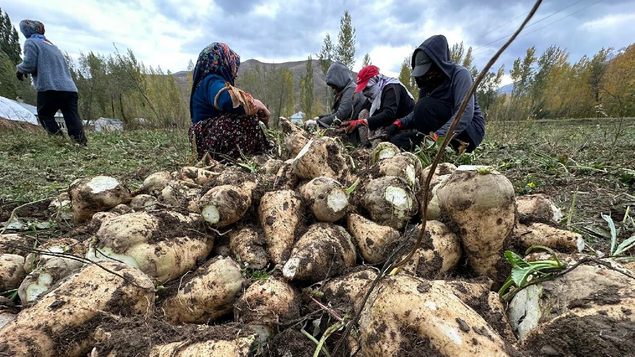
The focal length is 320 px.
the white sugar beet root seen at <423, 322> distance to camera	42.1 centimeters
